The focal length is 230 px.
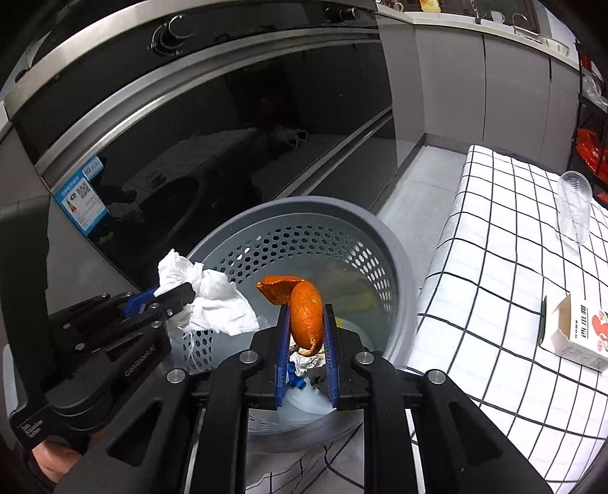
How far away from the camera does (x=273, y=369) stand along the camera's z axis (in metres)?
0.07

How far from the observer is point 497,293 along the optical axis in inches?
6.20

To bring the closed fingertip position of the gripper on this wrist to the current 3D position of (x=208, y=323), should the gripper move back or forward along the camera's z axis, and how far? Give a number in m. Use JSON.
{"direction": "forward", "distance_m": 0.040}

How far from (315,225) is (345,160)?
36.0 cm

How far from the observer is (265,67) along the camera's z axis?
0.926 ft

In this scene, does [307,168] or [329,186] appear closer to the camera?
[307,168]

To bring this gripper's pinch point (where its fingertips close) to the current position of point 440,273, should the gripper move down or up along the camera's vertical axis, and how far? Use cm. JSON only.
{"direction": "up", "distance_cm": 2.4}

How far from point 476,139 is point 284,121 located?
114.9 centimetres

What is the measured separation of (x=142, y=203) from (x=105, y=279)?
113 millimetres

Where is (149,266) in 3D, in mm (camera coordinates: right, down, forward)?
(-217, 10, 274)

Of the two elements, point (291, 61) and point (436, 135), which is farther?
point (436, 135)

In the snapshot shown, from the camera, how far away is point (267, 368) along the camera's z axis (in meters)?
0.07

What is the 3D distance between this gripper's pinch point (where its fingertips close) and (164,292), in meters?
0.12

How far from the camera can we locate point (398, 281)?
16.5 centimetres

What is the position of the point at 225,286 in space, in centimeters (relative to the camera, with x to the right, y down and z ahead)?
(-6.5, 2.2, 18.3)

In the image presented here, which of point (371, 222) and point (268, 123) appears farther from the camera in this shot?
point (268, 123)

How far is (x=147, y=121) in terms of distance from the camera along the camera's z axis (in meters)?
0.20

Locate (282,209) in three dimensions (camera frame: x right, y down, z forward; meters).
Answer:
(-0.028, -0.061, 0.282)

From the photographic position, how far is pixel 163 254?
287mm

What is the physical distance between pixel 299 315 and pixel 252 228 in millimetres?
212

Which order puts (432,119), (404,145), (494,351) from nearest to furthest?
(494,351) → (404,145) → (432,119)

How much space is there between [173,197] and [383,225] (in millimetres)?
263

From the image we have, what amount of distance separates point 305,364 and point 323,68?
1.898 ft

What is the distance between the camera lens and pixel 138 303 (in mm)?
140

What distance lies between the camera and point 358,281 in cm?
30.3

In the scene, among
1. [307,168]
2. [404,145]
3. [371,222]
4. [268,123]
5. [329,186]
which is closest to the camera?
[371,222]

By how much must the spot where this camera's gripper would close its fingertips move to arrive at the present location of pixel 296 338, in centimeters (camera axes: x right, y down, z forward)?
(-0.5, 0.0, -2.4)
